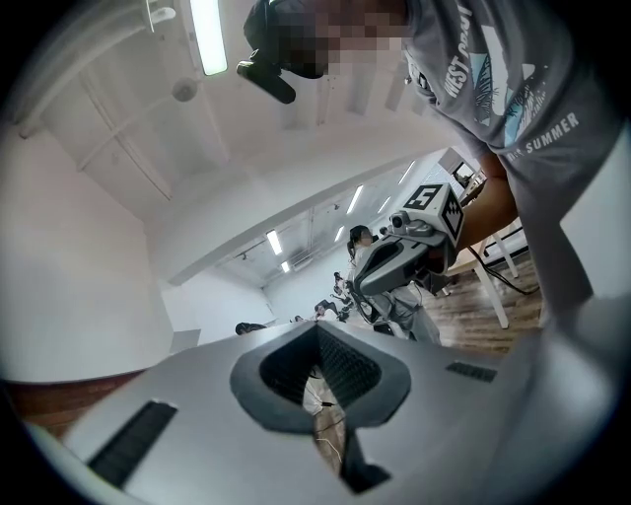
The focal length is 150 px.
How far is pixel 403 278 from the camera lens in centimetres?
17.6

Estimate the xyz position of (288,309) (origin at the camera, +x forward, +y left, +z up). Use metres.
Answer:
(5.032, 0.960, -2.089)

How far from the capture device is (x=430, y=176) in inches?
173.90

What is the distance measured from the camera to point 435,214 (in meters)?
0.157

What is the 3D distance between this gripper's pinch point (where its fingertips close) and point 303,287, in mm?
5422

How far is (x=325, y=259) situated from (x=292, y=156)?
173.92 inches

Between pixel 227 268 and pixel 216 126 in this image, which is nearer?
pixel 216 126

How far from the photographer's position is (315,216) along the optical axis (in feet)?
13.745

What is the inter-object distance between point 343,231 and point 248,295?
4158 millimetres

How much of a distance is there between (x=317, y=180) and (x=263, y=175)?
62.5 centimetres

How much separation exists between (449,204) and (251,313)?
13.273ft

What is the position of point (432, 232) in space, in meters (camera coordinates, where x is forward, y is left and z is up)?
(0.175, -0.163, 0.026)

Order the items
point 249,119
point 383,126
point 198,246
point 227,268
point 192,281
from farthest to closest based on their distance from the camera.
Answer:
point 227,268 → point 383,126 → point 192,281 → point 249,119 → point 198,246

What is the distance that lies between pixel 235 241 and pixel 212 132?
1.391 meters

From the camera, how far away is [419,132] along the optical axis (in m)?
2.583

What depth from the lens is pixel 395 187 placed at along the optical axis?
5511mm

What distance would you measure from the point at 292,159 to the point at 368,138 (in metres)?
1.440

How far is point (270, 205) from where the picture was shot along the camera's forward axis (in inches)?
56.42

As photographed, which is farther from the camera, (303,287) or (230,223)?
(303,287)

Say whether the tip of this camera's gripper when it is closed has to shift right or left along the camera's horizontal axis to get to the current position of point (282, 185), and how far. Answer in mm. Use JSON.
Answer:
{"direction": "left", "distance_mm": 367}

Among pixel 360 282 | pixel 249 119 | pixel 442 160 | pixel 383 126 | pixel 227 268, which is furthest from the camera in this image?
pixel 442 160

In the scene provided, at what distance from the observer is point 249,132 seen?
5.185 feet

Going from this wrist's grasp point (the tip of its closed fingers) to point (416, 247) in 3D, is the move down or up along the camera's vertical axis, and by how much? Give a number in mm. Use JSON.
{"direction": "up", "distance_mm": 58}

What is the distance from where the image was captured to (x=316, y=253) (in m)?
5.713

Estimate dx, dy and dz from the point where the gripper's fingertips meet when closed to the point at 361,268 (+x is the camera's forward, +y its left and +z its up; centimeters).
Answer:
(9.6, -5.8, 2.7)

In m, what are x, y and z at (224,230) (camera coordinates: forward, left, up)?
(1.288, 0.872, 0.195)

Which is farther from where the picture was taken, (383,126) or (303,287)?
(303,287)
